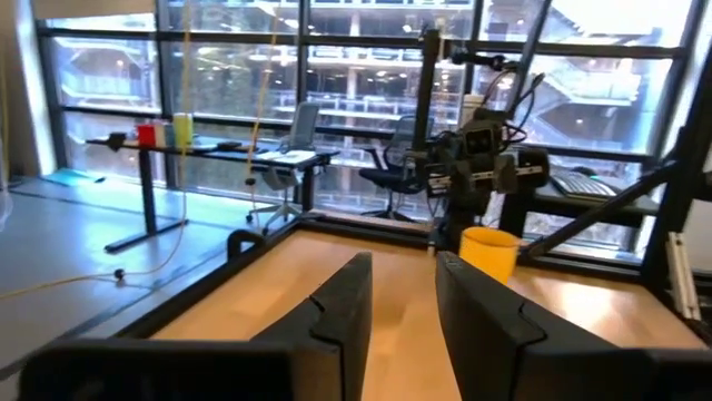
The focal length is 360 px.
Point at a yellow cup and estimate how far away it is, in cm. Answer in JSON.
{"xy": [487, 244], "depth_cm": 55.2}
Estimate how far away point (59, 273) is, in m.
2.225
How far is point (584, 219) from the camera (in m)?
0.699
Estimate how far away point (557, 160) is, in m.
2.903
